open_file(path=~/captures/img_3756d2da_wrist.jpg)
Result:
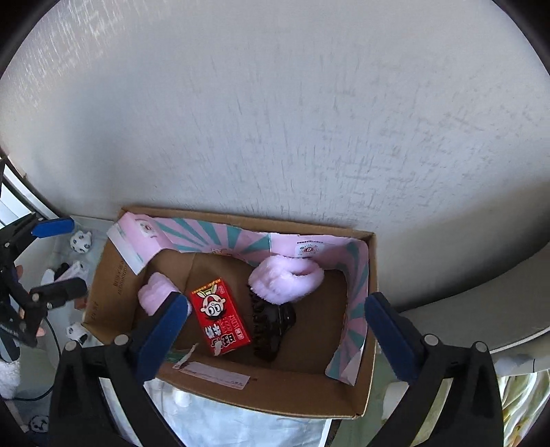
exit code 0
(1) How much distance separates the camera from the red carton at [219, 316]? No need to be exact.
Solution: 23cm
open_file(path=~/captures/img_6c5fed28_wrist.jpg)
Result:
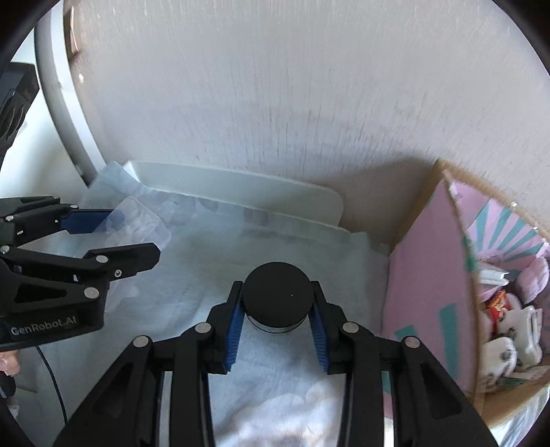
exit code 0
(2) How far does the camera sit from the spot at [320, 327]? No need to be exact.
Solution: 8cm
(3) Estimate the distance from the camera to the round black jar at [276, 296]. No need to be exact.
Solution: 10cm
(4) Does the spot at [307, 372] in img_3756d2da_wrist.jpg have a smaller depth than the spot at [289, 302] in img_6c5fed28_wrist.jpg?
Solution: no
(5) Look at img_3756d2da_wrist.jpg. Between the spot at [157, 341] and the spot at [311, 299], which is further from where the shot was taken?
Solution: the spot at [311, 299]
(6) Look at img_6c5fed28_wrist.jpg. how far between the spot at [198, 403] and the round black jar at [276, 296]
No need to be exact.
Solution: 7cm
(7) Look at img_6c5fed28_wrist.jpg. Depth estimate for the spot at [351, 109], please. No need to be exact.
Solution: 14cm
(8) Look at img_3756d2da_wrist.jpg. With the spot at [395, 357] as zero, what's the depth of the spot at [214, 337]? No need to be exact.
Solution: 16cm
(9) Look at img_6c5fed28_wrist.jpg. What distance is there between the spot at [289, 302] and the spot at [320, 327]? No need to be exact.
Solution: 2cm
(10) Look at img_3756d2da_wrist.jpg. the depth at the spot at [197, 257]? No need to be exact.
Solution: 29cm
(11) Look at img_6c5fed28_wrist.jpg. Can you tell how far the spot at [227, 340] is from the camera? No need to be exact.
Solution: 7cm
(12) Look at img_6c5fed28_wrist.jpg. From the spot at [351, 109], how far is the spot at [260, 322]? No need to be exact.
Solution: 16cm
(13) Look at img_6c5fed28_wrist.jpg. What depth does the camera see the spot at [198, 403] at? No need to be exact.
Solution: 4cm
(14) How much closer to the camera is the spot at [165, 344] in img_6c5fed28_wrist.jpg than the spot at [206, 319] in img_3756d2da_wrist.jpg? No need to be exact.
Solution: 17cm
